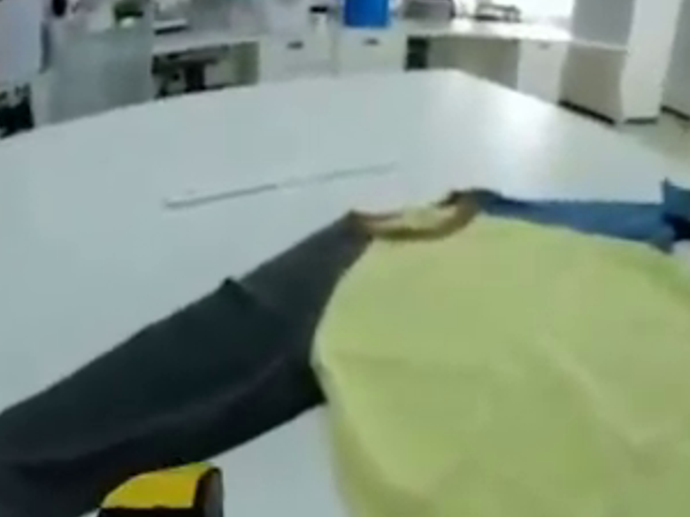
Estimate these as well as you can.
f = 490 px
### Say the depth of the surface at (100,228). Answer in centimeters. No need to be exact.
48 centimeters.

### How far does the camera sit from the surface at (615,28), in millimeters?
3602 millimeters.

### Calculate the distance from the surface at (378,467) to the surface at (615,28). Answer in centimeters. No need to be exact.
466 centimeters.

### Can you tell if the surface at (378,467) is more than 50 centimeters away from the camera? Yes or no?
No.

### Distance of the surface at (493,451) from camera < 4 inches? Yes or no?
No.

